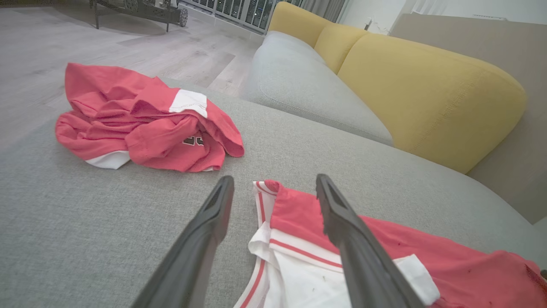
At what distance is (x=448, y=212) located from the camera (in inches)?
13.91

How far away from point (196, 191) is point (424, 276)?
0.22 metres

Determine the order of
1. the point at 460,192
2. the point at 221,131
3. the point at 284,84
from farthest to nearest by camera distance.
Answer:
1. the point at 284,84
2. the point at 460,192
3. the point at 221,131

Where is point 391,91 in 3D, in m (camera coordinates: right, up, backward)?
(0.531, 0.322, -0.930)

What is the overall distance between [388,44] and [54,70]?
1688 millimetres

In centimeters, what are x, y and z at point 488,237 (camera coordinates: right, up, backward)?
(37.1, -12.9, -34.2)

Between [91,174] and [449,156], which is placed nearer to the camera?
[91,174]

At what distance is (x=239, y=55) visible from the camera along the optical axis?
236.3 cm

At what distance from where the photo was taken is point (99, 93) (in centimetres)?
24.6

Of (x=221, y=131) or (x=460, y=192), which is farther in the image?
(x=460, y=192)

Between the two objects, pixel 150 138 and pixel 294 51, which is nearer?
pixel 150 138

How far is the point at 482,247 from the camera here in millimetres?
314

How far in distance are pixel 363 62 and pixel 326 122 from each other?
0.86 metres

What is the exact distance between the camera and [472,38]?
37.85 inches

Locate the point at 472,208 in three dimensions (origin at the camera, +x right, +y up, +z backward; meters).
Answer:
(0.407, -0.092, -0.411)

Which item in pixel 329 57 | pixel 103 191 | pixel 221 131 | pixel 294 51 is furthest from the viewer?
pixel 329 57

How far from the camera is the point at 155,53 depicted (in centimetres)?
153.9

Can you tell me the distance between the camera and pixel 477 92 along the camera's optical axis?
2.038 feet

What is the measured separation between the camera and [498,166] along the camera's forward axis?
71.9cm

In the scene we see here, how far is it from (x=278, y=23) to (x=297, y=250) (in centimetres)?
301.8

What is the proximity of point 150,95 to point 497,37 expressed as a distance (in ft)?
4.43

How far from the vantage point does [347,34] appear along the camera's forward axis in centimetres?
168.4

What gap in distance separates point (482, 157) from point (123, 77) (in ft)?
3.61
